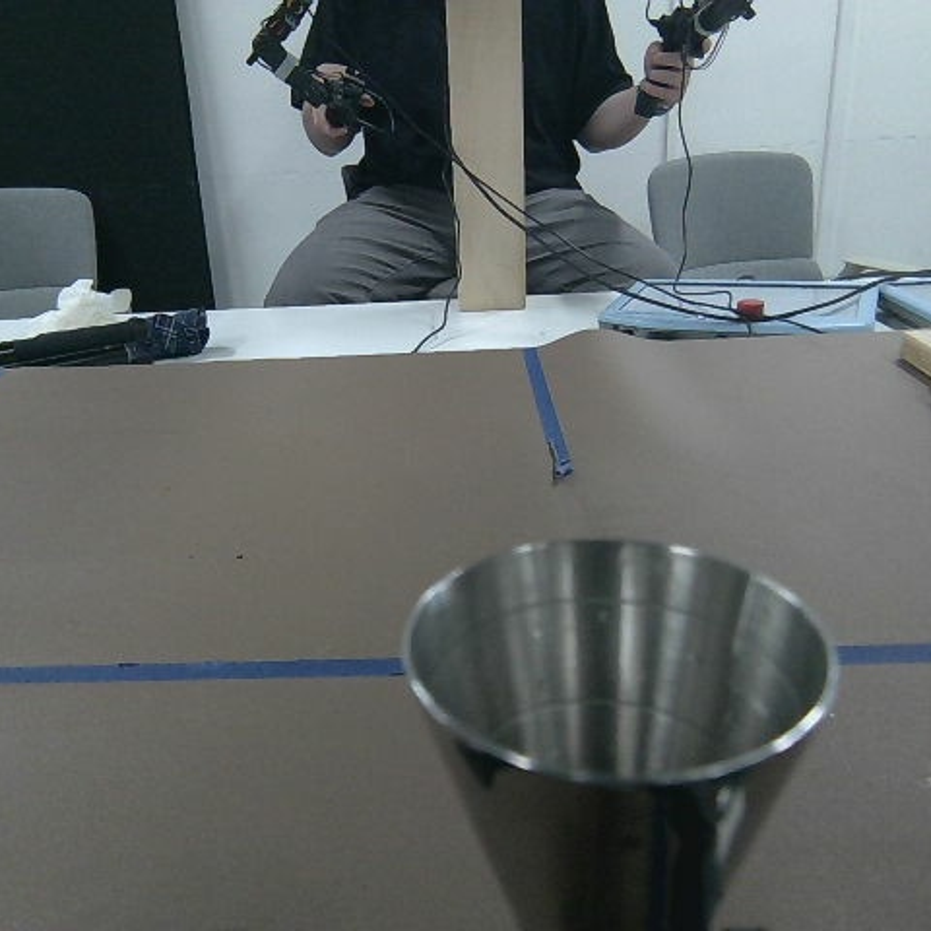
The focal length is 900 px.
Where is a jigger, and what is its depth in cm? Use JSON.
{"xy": [623, 693], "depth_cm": 12.6}
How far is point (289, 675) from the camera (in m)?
0.30
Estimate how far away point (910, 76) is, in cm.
231.8
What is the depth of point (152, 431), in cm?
53.7
